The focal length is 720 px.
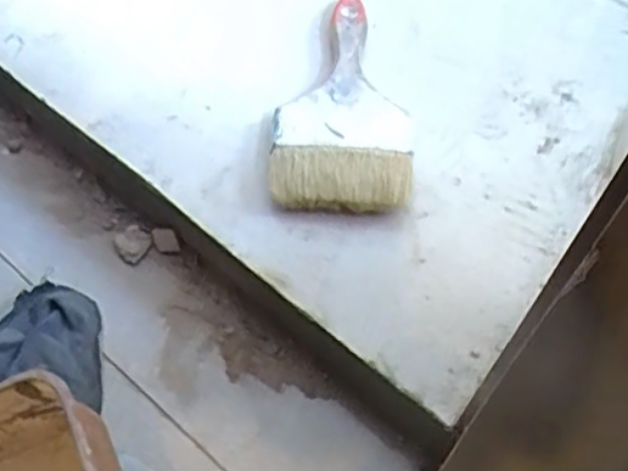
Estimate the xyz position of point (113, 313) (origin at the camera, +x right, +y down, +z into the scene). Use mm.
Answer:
(-139, 54, 498)

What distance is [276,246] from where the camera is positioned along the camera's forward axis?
0.464 metres

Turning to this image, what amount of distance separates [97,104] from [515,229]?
1.023 feet

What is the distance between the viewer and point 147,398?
0.467m

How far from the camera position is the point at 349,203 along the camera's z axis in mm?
469

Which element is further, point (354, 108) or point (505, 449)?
point (354, 108)

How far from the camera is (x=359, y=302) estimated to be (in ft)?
1.474

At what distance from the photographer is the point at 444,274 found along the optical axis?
1.496ft

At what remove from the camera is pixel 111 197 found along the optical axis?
21.60 inches

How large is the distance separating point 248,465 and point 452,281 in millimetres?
170

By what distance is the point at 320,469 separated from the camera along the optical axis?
444 mm

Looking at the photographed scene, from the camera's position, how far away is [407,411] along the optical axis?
0.423 metres

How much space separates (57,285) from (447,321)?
270 millimetres

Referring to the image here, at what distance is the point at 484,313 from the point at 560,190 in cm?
11.8

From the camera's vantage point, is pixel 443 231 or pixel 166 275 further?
pixel 166 275

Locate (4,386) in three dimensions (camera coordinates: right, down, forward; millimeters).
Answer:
(-153, 74, 355)

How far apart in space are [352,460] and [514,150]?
235 millimetres

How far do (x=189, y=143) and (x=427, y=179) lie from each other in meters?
0.174

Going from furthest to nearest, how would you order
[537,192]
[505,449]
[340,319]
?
1. [537,192]
2. [340,319]
3. [505,449]

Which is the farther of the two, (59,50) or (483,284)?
(59,50)

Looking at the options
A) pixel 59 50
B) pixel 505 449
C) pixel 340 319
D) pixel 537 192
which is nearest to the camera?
pixel 505 449

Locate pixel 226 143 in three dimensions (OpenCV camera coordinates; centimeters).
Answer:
(-6.3, -6.6, 51.5)

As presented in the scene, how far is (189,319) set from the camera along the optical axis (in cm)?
49.7
